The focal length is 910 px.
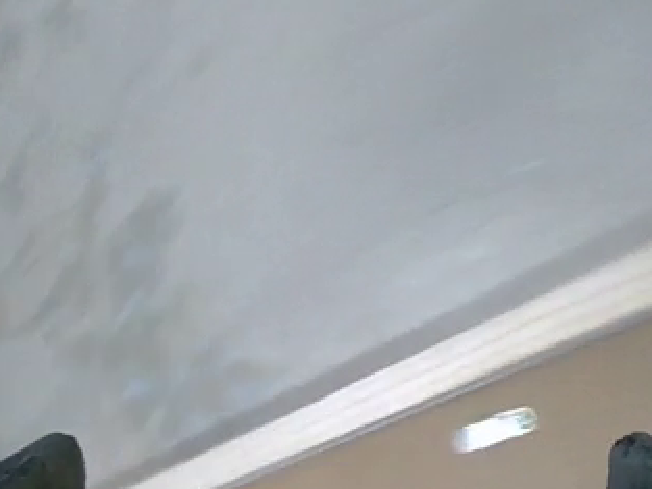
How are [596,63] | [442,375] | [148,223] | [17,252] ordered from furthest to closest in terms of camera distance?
[17,252], [148,223], [442,375], [596,63]

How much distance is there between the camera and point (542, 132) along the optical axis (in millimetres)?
259

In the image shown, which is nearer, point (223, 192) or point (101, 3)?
point (223, 192)

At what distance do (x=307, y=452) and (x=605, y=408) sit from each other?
123 mm

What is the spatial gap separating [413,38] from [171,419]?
0.629 feet

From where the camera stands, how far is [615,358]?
0.804 ft

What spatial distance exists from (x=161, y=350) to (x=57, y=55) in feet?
0.485

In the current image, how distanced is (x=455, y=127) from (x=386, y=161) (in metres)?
0.028

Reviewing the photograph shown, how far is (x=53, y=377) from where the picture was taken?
450 mm

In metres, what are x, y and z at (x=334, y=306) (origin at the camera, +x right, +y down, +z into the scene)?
(0.003, 0.022, 0.317)

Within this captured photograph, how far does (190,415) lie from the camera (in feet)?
1.235

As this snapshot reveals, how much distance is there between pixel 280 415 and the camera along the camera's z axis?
0.339 m

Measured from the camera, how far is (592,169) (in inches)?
9.81

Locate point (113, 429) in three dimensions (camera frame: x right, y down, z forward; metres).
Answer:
(-0.098, 0.086, 0.415)

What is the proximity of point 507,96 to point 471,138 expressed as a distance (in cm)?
1.7

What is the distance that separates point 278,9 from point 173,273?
11.6cm

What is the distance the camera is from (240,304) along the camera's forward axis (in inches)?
13.82

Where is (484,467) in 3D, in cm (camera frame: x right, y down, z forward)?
(4.9, 7.0, 27.5)

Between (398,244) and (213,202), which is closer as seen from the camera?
(398,244)

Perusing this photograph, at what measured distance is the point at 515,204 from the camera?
0.266 meters

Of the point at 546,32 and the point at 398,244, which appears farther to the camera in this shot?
the point at 398,244

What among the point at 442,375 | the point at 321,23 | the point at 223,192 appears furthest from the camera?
the point at 223,192

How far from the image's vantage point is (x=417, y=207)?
29.1 centimetres
